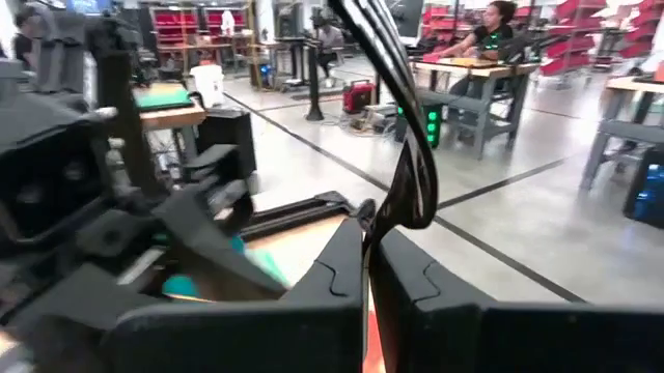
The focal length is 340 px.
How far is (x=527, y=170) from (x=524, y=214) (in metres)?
0.84

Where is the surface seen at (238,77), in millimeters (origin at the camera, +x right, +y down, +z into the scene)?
(-1693, -2038, 6255)

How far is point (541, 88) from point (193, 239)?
6648 mm

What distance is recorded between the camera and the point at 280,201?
8.752ft

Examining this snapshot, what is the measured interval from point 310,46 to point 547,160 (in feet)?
10.36

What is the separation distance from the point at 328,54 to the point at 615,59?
14.591 ft

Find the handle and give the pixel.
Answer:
[403, 211]

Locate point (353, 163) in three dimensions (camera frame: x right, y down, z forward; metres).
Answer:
(0.238, -0.234, 3.358)

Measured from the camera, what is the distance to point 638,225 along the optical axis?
85.47 inches

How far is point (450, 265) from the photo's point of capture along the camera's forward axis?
188.5 centimetres

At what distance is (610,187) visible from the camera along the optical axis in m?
2.65

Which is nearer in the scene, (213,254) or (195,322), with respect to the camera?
(195,322)

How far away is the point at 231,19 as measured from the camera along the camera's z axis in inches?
210.08

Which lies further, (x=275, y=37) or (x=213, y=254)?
(x=275, y=37)

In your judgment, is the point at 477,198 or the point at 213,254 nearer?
the point at 213,254

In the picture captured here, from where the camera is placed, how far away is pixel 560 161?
315.0 centimetres

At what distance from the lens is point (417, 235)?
2.17 metres

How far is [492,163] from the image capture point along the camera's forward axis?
10.389 feet
